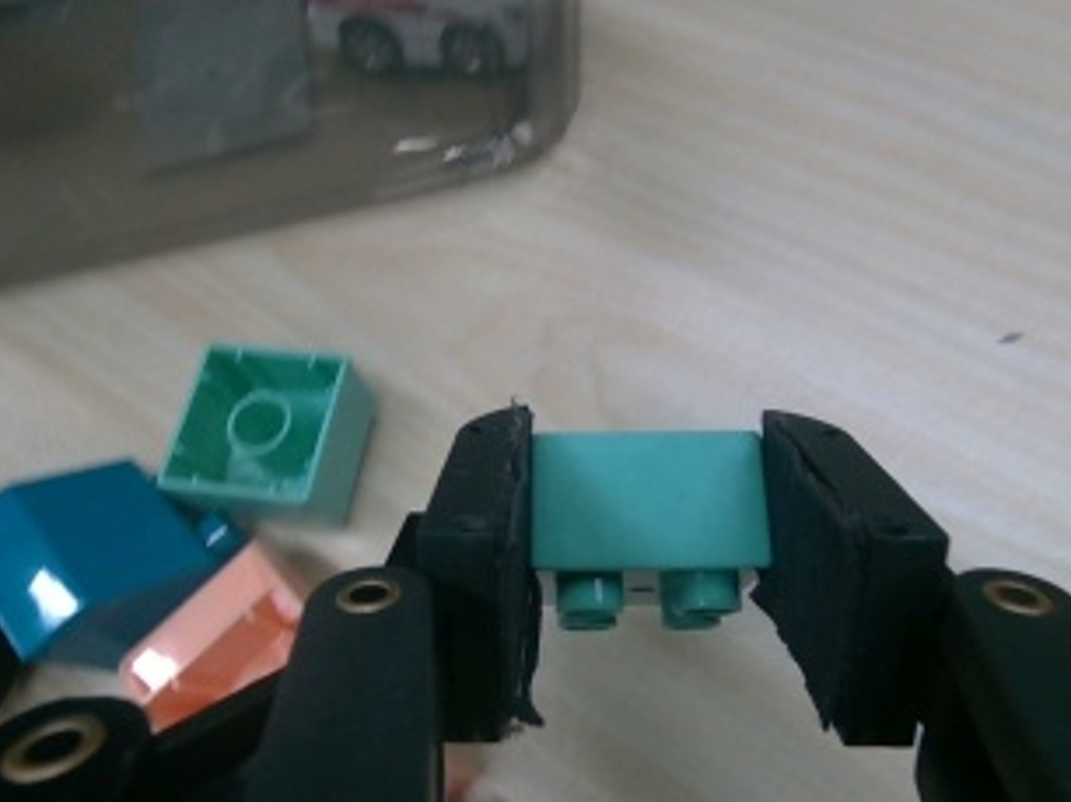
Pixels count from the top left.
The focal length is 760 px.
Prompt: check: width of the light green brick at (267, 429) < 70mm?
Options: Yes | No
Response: Yes

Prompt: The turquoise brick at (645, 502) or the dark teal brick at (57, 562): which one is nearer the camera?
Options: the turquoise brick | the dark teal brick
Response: the turquoise brick

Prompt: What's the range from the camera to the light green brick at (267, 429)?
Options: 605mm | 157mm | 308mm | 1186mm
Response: 157mm

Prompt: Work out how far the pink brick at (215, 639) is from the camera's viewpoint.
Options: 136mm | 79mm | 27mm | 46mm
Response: 136mm

